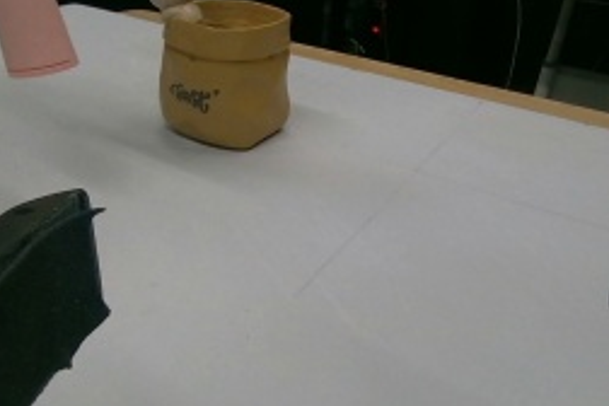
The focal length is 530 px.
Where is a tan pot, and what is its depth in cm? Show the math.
Location: (223, 100)
Edge pixels: (163, 73), (286, 73)
Size in the image = 286 - 163 = 123 px
Real size: about 7.6 cm
Distance = focal length * real size / size in the image = 530 * 7.6 / 123 = 32.7 cm
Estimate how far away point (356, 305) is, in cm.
21.7
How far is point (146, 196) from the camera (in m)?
0.280
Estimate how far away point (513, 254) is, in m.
0.252
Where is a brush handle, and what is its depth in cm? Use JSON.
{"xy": [35, 42], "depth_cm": 23.6}
